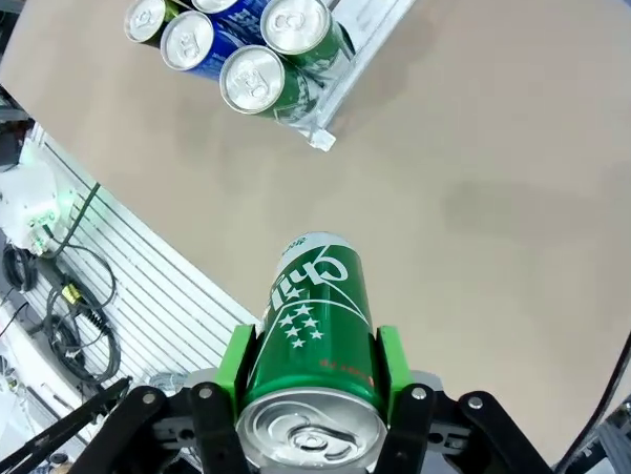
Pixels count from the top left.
**Question:** I'm wondering how far the surface at x=551, y=218 is from the surface at x=621, y=155. Answer in millimetres. Digits only.
**Answer:** 119

**Question:** Measure the straight-line distance from the surface at x=217, y=178 to the surface at x=122, y=77. Answer in millimetres. Digits only.
**Answer:** 214

**Question:** Does the surface at x=122, y=77 or the surface at x=551, y=218 sit farther from the camera?
**Answer:** surface at x=122, y=77

